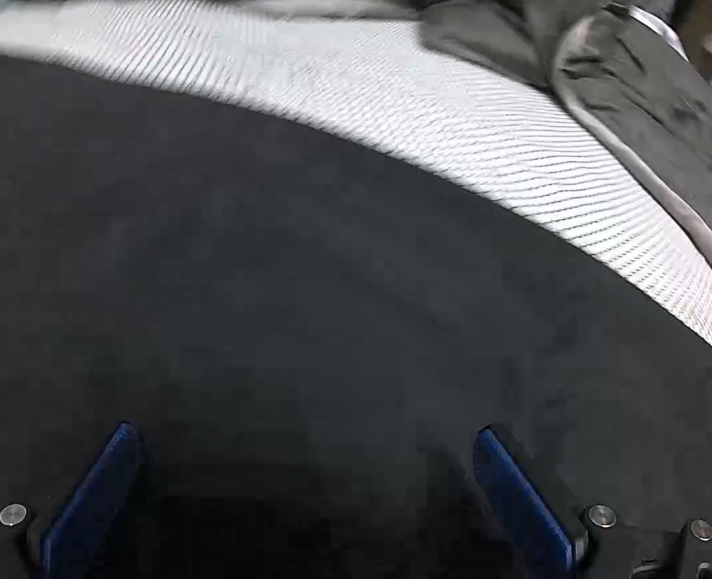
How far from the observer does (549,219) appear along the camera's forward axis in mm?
269

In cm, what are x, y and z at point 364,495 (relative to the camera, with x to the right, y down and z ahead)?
(0.4, 6.3, 11.6)

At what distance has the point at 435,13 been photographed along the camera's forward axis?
44.2 centimetres

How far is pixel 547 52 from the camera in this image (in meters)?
0.45

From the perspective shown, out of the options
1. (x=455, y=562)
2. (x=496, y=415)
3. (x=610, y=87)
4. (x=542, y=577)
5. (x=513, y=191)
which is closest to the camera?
(x=542, y=577)

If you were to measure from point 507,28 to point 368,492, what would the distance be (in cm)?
55.9

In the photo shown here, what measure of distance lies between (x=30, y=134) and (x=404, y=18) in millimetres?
498

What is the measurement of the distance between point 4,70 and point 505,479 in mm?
413

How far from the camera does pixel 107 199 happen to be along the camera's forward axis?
6.34 inches

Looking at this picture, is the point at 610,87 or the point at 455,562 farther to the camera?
the point at 610,87

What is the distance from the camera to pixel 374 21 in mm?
460

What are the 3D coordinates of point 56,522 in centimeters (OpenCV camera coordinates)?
(-5.5, 4.4, 5.3)

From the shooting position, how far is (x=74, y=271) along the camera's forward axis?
0.443ft

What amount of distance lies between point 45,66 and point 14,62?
43 mm

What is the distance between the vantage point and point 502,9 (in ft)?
1.50

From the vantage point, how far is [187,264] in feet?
0.49

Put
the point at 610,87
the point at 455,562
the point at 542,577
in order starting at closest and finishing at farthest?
the point at 542,577 < the point at 455,562 < the point at 610,87

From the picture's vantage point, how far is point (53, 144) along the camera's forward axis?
0.18 m

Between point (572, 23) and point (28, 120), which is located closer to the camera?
point (28, 120)

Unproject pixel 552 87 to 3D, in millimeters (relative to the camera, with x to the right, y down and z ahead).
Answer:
(273, -270, 463)

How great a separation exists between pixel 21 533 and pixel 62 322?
94 millimetres

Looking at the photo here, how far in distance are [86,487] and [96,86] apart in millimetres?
271

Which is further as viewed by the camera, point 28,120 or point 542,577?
point 28,120
